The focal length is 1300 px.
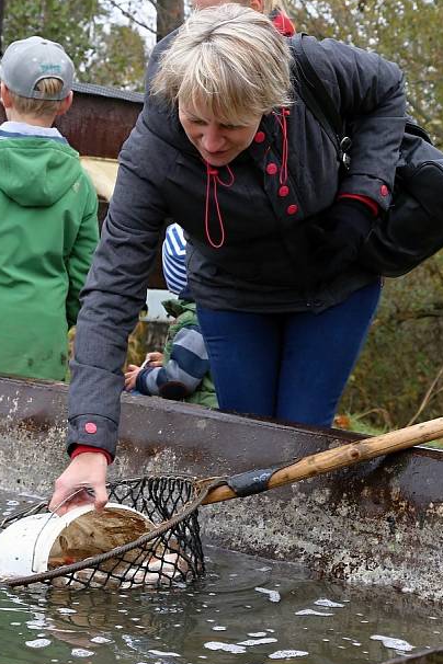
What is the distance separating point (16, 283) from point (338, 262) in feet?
5.83

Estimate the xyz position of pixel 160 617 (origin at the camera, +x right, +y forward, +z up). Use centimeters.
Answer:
(-15, 323, -70)

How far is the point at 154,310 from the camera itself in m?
8.29

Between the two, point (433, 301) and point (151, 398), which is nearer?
point (151, 398)

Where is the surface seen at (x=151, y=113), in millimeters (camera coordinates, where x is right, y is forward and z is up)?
(-172, 3208, 541)

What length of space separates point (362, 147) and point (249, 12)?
633 millimetres

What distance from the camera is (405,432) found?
3.44 metres

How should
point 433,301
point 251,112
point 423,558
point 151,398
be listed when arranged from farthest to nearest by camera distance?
point 433,301, point 151,398, point 423,558, point 251,112

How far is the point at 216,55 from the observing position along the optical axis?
287 centimetres

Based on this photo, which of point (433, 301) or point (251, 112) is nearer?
point (251, 112)

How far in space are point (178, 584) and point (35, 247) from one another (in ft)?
6.28

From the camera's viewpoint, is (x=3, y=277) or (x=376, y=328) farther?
(x=376, y=328)

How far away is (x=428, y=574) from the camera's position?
136 inches

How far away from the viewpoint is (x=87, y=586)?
11.2 feet

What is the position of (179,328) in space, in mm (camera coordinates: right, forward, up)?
(-156, 4808, 14)

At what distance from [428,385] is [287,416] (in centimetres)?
681

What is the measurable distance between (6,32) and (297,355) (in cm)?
1083

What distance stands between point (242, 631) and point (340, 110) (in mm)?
1378

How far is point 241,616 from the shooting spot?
128 inches

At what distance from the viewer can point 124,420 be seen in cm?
437

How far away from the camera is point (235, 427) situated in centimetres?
394

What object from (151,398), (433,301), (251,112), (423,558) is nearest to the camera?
(251,112)

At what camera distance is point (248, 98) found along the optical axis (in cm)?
289
